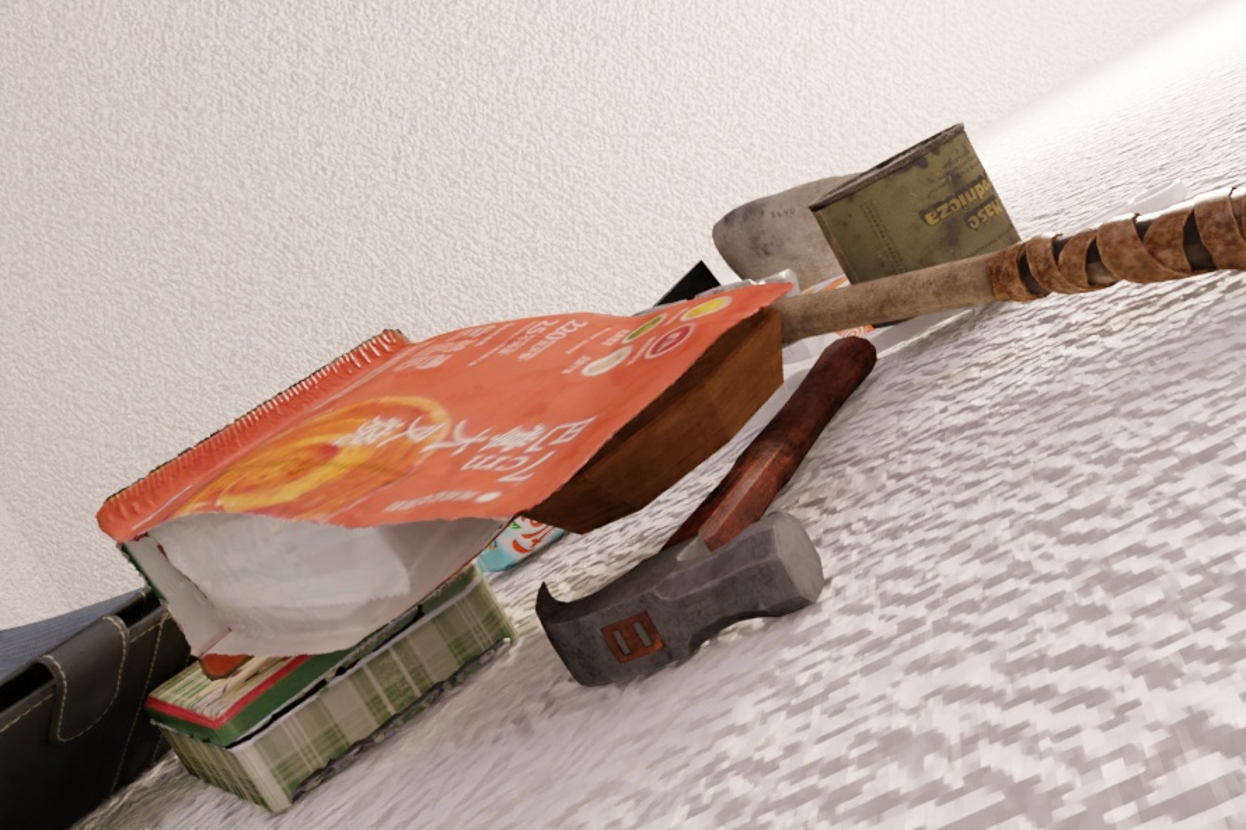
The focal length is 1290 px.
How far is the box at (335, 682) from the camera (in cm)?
56.1
